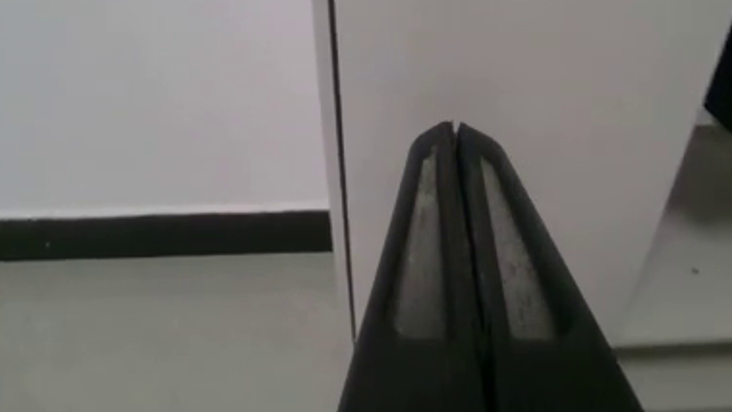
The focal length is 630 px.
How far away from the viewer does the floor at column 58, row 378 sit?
about 0.789m

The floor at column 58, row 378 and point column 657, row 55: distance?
about 0.747m

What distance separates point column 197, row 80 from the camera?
about 0.734m

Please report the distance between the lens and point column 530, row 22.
about 0.380m

